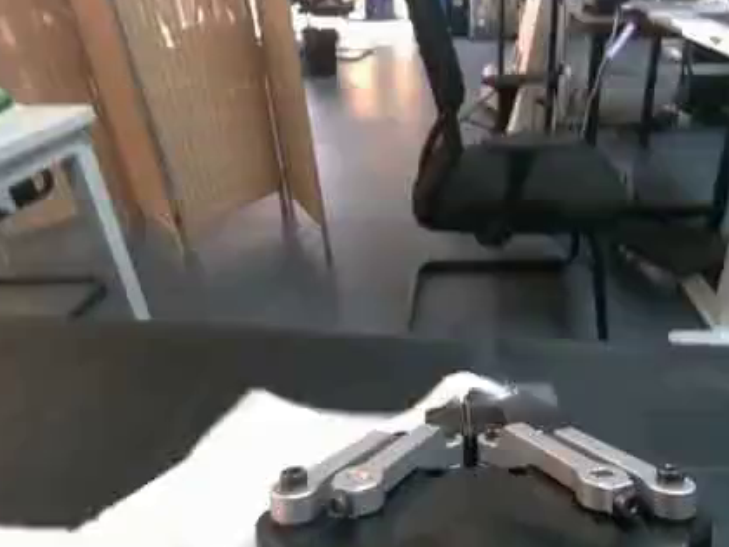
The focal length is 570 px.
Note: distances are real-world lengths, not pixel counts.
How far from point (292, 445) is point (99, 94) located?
7.572 feet

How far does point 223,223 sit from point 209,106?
1.855 ft

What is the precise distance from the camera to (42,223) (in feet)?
8.08

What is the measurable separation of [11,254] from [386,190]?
1559 mm

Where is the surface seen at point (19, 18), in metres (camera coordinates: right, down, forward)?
(-1.206, -0.900, 2.158)

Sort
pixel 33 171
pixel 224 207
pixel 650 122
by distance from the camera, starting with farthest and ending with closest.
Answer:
1. pixel 650 122
2. pixel 224 207
3. pixel 33 171

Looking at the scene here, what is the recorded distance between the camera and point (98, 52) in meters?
2.11

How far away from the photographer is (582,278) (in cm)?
194.8

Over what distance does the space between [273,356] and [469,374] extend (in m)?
0.13

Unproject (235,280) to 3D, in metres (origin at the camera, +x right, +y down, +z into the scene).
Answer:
(-0.472, 0.026, 2.183)

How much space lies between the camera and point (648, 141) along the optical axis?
9.310 ft

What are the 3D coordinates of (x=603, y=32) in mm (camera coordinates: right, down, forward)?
(829, -840, 1881)

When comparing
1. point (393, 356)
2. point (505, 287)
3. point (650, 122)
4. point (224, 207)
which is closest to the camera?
point (393, 356)

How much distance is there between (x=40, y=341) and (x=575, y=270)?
6.099 ft

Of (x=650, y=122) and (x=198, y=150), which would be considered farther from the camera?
(x=650, y=122)

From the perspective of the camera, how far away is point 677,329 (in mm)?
1631

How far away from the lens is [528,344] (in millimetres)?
363

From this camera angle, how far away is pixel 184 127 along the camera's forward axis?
213.6 cm

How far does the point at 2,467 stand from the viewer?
0.33 m

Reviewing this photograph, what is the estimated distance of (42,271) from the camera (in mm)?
2197

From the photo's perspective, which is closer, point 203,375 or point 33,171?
point 203,375

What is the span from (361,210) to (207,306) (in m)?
0.87
